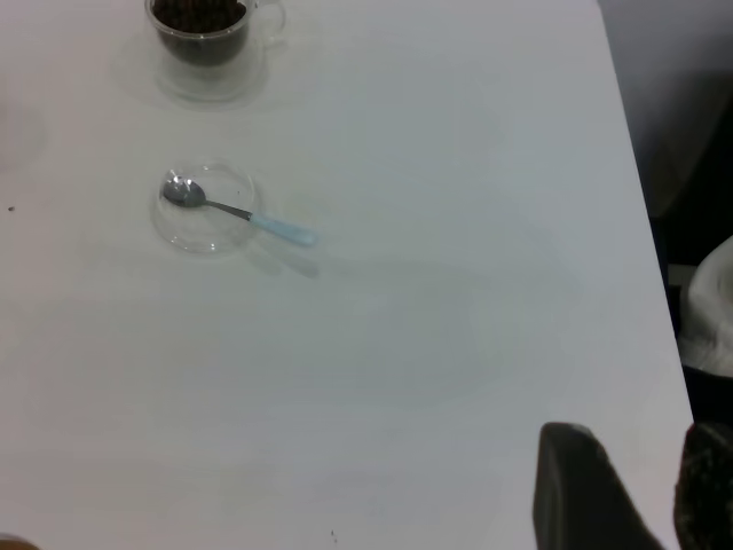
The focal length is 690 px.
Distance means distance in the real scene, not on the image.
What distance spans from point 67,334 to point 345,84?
326 mm

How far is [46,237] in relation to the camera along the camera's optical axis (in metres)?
0.535

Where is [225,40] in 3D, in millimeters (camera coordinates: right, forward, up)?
(-109, 568, 195)

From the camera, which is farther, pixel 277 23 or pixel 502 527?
pixel 277 23

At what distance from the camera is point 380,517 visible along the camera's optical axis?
448mm

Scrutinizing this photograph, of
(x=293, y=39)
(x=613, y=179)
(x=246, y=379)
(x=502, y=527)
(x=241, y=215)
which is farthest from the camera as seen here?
(x=293, y=39)

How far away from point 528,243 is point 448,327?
0.105 metres

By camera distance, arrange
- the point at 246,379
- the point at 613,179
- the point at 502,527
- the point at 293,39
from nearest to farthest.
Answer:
the point at 502,527 → the point at 246,379 → the point at 613,179 → the point at 293,39

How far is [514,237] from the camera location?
56.8 centimetres

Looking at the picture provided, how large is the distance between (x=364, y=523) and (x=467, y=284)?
0.197 metres

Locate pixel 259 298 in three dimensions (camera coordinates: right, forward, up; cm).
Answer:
(-7.6, 52.3, -1.3)

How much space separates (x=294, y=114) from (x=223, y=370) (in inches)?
9.85

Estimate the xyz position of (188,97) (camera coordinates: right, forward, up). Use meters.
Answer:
(-0.152, 0.619, 0.162)

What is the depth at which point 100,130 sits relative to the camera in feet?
1.944

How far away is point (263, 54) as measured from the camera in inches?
25.73

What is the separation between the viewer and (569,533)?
9.0 centimetres

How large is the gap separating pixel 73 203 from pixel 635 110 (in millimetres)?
729

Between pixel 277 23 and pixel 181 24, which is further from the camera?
pixel 277 23

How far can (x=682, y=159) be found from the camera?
3.286 ft

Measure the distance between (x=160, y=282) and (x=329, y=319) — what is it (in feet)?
0.424

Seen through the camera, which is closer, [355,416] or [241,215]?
[355,416]

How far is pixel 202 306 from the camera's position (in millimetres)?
516

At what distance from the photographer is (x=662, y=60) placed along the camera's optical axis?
867mm
